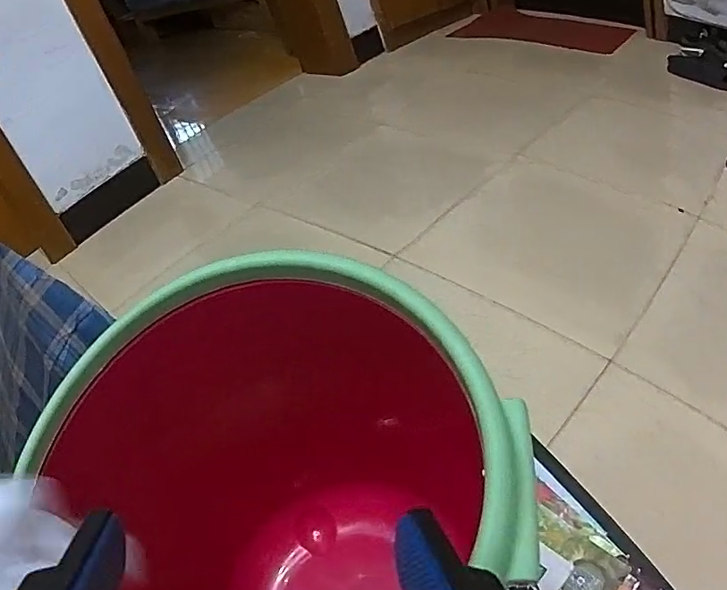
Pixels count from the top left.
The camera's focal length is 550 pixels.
(1) So how far away from us is the spot at pixel (230, 448) in this picture?
Solution: 1.1 feet
(2) Which lies at a shorter distance from the camera: the spot at pixel (644, 73) or the spot at pixel (224, 109)?
Solution: the spot at pixel (644, 73)
(3) what's the real distance the spot at pixel (224, 109) to the spot at pixel (526, 568)
Solution: 7.5 feet
(4) So how far is the spot at pixel (269, 183) from the spot at pixel (230, 448)?
Solution: 4.2 feet
(5) If you measured from the camera, how much farther would the spot at pixel (276, 162) be than the spot at pixel (644, 575)?
Solution: 4.3 feet
(6) Depth to the spot at pixel (269, 183), please.
Solution: 5.1 feet
(7) The spot at pixel (526, 568) — depth?
Solution: 0.5 feet
